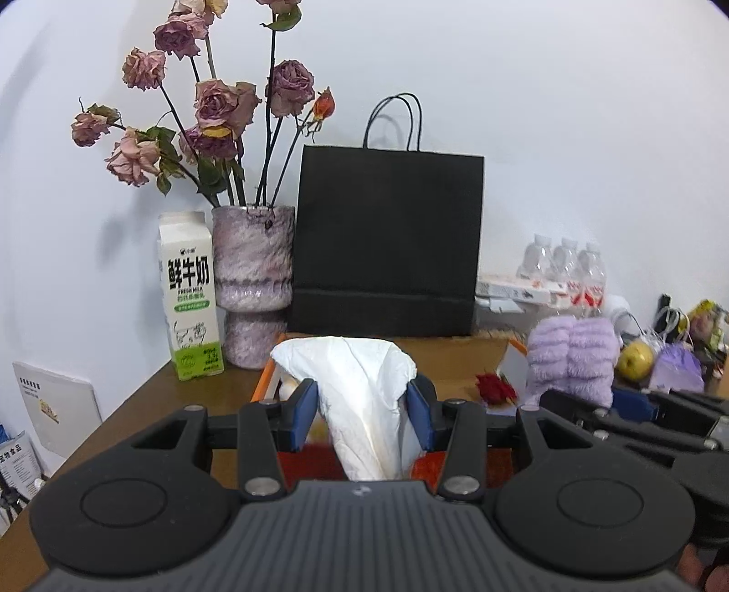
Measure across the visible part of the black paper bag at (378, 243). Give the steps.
Real size ≈ 25.3 cm
Opposite edges: (294, 238), (478, 249)
Size in pixels = sqrt((478 - 294)^2 + (249 - 238)^2) = 184 px
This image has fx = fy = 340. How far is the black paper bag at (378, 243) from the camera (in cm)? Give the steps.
Distance from the camera = focal length * real size / size in pixels = 340 * 25.3 / 184 = 46.8 cm
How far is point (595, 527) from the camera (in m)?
0.04
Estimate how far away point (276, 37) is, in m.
0.46
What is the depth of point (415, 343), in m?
0.46
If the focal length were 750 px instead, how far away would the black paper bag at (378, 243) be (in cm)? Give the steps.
Distance from the camera = focal length * real size / size in pixels = 750 * 25.3 / 184 = 103.1 cm
